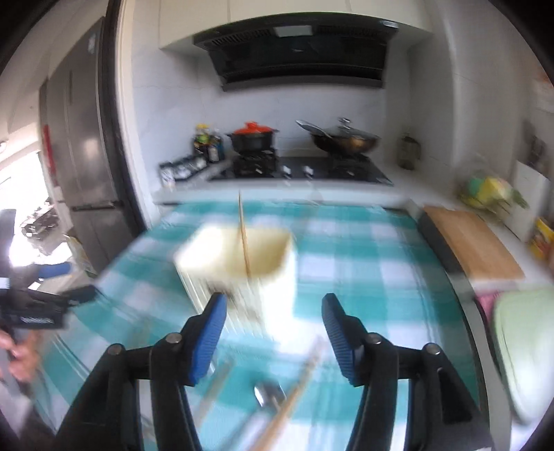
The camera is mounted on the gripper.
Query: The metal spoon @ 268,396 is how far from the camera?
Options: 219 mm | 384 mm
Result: 219 mm
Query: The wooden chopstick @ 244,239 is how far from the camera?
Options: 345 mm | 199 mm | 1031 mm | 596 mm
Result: 345 mm
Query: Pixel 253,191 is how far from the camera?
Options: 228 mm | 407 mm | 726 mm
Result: 726 mm
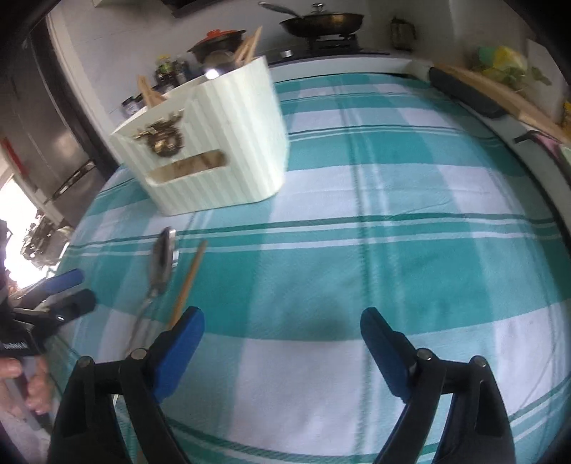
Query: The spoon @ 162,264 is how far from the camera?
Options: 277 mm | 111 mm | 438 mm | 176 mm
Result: 176 mm
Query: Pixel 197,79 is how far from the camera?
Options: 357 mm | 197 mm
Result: 197 mm
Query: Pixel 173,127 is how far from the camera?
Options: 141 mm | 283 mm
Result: 141 mm
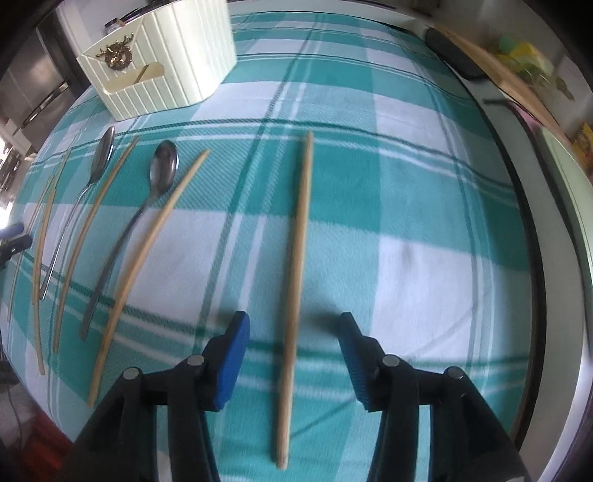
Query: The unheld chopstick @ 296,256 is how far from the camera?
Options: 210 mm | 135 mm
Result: 135 mm
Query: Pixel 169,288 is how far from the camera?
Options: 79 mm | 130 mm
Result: 130 mm
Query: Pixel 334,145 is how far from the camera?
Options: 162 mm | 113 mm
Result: 162 mm
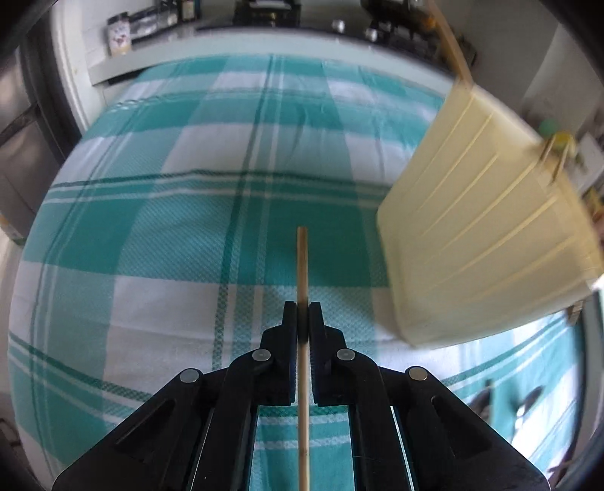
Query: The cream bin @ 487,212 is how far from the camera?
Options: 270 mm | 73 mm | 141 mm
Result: 73 mm
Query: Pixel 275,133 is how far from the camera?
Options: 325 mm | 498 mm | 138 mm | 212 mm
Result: 212 mm
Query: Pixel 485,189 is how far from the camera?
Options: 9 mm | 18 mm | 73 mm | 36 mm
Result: 73 mm
